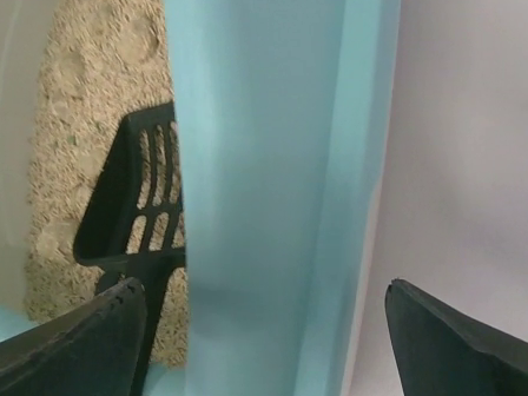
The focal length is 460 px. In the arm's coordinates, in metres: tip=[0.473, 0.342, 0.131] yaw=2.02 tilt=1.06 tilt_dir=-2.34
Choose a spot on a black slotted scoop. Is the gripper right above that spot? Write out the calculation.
Black slotted scoop: at (131, 230)
Going straight down, the gripper lands at: (266, 287)
Error right in the picture ≈ -0.131 m
Error up in the picture ≈ 0.029 m
Picture right, in the arm's axes = (cos(yaw), sin(yaw)) = (cos(2.02), sin(2.02)) = (-0.434, 0.901)
Picture up, in the arm's axes = (-sin(yaw), cos(yaw)) = (-0.901, -0.434)
Move = error right × picture right + error up × picture up = -0.131 × (-0.434, 0.901) + 0.029 × (-0.901, -0.434) = (0.031, -0.131) m
Target = tip + move = (0.473, 0.342) + (0.031, -0.131) = (0.504, 0.211) m
Length of the move = √(0.031² + (-0.131)²) = 0.135 m
Lined up (within 0.02 m)? 0.135 ≥ 0.02, so no
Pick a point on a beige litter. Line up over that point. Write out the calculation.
Beige litter: at (105, 70)
Going straight down, the gripper lands at: (266, 287)
Error right in the picture ≈ -0.182 m
Error up in the picture ≈ 0.147 m
Picture right, in the arm's axes = (cos(yaw), sin(yaw)) = (cos(2.02), sin(2.02)) = (-0.434, 0.901)
Picture up, in the arm's axes = (-sin(yaw), cos(yaw)) = (-0.901, -0.434)
Move = error right × picture right + error up × picture up = -0.182 × (-0.434, 0.901) + 0.147 × (-0.901, -0.434) = (-0.053, -0.228) m
Target = tip + move = (0.473, 0.342) + (-0.053, -0.228) = (0.420, 0.114) m
Length of the move = √((-0.053)² + (-0.228)²) = 0.234 m
Lined up to begin with (within 0.02 m)? 0.234 ≥ 0.02, so no
